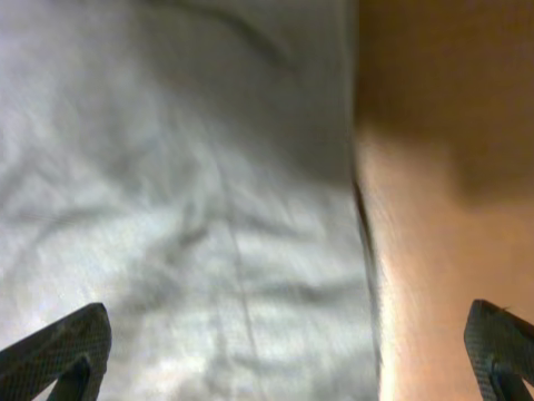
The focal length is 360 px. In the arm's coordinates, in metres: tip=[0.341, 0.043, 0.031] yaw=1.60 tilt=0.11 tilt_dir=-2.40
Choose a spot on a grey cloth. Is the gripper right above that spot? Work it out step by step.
Grey cloth: at (144, 189)
Where the gripper would land: (293, 256)
Gap right in the picture ≈ -0.054 m
Gap up in the picture ≈ 0.024 m
Picture right, in the arm's axes = (cos(yaw), sin(yaw)) = (cos(1.60), sin(1.60)) = (-0.029, 1.000)
Picture up, in the arm's axes = (-sin(yaw), cos(yaw)) = (-1.000, -0.029)
Move = gap right × picture right + gap up × picture up = -0.054 × (-0.029, 1.000) + 0.024 × (-1.000, -0.029) = (-0.022, -0.055) m
New position = tip + move = (0.341, 0.043) + (-0.022, -0.055) = (0.319, -0.012) m
Length of the move = √((-0.022)² + (-0.055)²) = 0.059 m
Lined up (within 0.02 m)? 0.059 ≥ 0.02, so no
